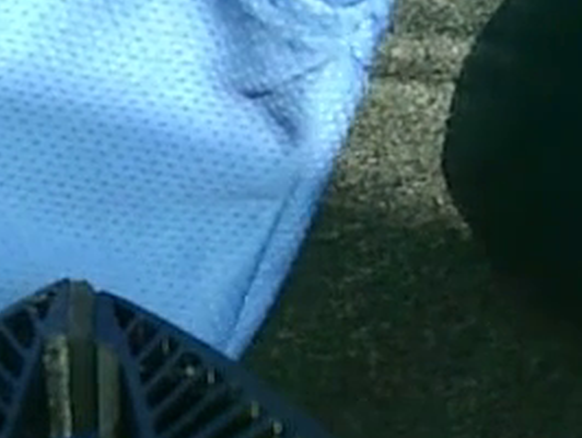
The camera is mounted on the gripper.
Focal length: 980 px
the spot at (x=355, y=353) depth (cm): 15.2
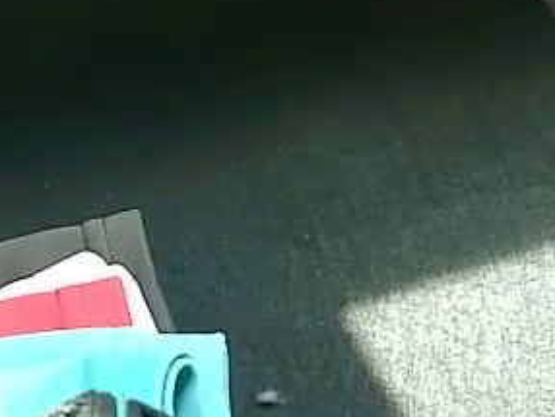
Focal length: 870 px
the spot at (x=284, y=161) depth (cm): 34.4
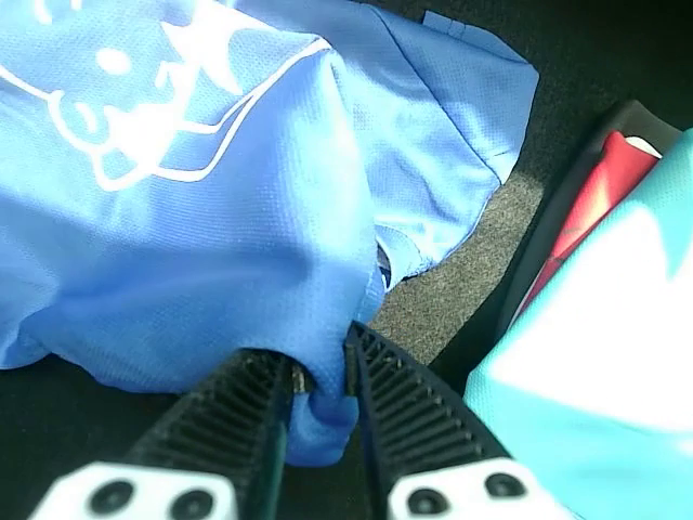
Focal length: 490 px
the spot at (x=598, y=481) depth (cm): 18.2
